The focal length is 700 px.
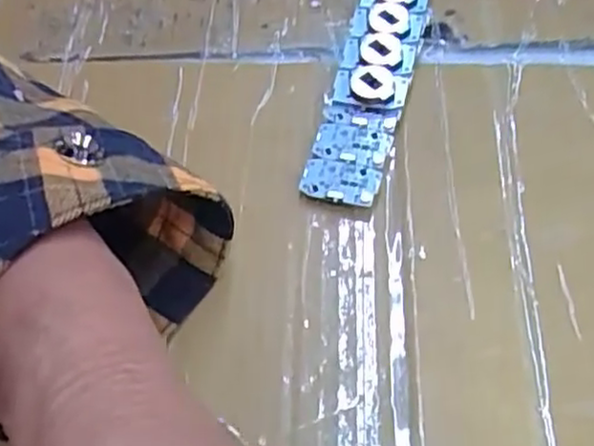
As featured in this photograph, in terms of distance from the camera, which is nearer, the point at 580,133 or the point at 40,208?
the point at 40,208

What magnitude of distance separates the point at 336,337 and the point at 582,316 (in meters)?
0.09

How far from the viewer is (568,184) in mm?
269

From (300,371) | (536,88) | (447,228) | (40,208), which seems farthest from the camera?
(536,88)

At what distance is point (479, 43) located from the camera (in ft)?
1.02

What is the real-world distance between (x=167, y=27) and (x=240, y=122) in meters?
0.07

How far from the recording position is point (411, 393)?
0.23 m

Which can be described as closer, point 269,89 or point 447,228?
point 447,228

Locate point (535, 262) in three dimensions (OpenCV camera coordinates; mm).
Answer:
(87, 14, 254)

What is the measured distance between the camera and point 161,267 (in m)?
0.26

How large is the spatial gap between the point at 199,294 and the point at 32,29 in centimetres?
16.2

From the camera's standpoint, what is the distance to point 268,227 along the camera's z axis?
27.0cm

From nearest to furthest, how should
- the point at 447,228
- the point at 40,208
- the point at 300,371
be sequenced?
1. the point at 40,208
2. the point at 300,371
3. the point at 447,228

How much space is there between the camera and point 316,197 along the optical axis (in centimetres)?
27.0

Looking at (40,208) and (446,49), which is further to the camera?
(446,49)

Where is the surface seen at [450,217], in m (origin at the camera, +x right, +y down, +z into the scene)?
(0.058, -0.002, 0.264)

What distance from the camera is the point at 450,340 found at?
9.33 inches

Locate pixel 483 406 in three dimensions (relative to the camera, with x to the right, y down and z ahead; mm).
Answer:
(61, 60, 222)

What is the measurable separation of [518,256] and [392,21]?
11.7cm

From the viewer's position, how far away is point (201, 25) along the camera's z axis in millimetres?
332

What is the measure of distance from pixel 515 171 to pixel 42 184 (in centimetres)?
17.6

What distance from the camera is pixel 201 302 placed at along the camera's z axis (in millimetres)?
253

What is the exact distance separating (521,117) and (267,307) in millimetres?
133
